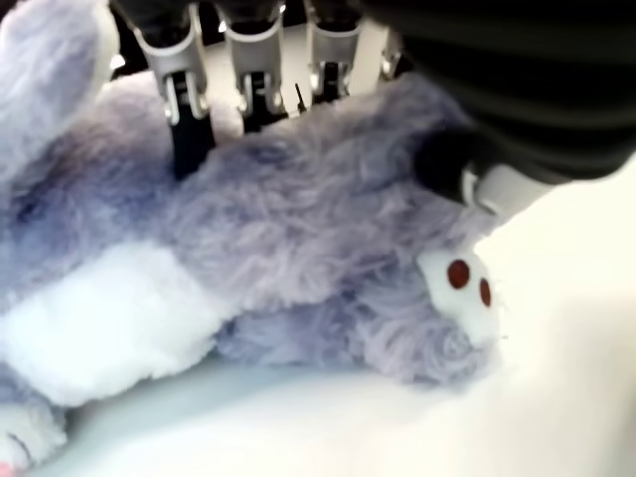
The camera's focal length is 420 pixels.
### Tell me the distance from the viewpoint to the spot at pixel (x=262, y=321).
a) 2.8 inches
b) 1.6 inches
c) 4.9 inches
c

